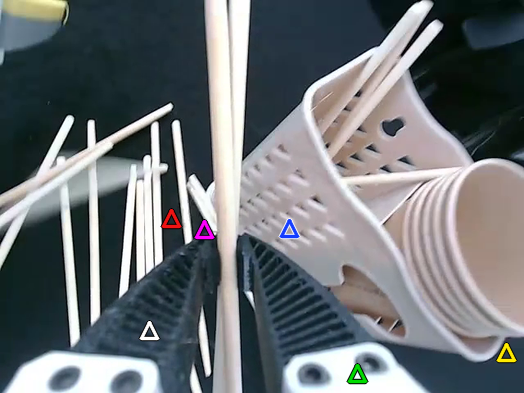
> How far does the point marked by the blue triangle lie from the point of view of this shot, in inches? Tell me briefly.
Roughly 9.2 inches.
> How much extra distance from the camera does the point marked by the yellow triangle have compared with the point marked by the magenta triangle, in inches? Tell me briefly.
My estimate is 3.2 inches.
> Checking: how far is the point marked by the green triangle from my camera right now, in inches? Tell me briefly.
Roughly 2.9 inches from the viewpoint.
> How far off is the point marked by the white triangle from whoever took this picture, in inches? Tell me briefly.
Close to 3.5 inches.
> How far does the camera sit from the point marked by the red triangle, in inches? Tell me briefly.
I'd estimate 11.2 inches.
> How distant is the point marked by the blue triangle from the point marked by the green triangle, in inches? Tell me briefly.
About 6.3 inches, straight-line.
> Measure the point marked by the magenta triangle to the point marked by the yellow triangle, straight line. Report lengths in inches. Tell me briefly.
They're about 13.1 inches apart.
